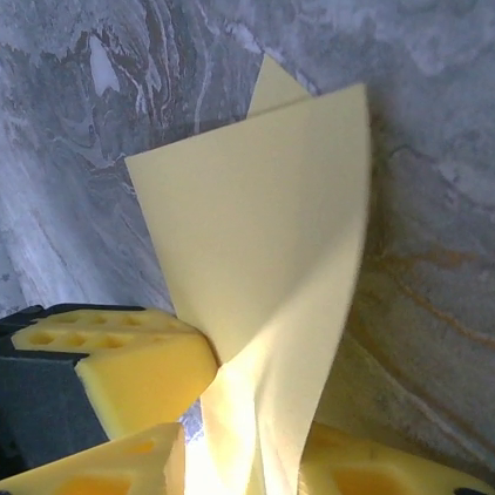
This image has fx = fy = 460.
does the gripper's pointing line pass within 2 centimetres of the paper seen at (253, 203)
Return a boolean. False
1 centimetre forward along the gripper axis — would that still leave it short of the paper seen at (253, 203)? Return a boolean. True
